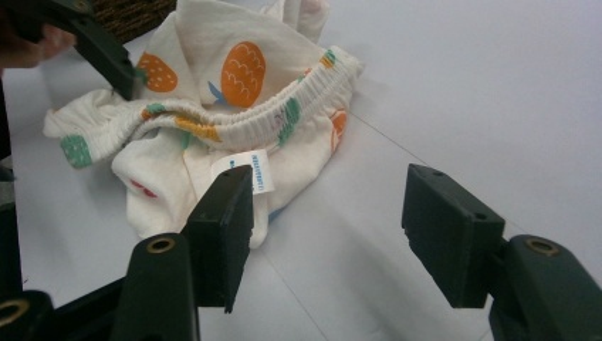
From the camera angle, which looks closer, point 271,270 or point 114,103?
point 271,270

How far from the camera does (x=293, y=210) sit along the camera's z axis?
0.159 meters

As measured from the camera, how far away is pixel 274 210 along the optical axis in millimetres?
158

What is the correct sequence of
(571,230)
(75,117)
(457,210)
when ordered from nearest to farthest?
(457,210) → (571,230) → (75,117)

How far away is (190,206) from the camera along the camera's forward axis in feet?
0.433

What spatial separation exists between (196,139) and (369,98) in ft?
0.359

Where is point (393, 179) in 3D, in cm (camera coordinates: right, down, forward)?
(4.8, 0.4, 15.8)

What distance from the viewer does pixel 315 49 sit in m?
0.175

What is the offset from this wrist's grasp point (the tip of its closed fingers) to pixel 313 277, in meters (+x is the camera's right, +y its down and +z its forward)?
(-0.003, 0.039, 0.024)

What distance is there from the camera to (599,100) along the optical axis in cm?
16.3

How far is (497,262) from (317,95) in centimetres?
12.1

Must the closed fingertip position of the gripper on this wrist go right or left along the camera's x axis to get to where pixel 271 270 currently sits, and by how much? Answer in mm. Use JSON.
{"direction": "left", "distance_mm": 22}

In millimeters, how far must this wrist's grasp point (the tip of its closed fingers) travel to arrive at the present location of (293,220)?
48

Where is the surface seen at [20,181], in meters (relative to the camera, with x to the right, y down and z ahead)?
(-0.191, 0.007, 0.210)

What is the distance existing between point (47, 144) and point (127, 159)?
0.461ft

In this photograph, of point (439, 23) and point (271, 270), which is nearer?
point (271, 270)

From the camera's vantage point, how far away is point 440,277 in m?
0.080

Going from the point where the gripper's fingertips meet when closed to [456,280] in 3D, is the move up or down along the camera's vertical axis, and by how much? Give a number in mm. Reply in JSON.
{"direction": "down", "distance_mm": 18}

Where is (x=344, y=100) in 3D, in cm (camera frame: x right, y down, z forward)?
(2.6, -4.1, 17.8)

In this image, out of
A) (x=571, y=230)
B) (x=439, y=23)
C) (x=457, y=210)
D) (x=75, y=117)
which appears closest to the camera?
(x=457, y=210)

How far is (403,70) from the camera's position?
0.206 m

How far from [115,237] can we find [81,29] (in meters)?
0.113

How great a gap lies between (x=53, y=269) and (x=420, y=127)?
0.706ft

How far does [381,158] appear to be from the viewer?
16.7 cm

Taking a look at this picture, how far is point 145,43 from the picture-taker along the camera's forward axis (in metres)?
0.294

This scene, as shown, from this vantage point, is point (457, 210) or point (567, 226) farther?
point (567, 226)

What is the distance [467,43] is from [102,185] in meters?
0.259
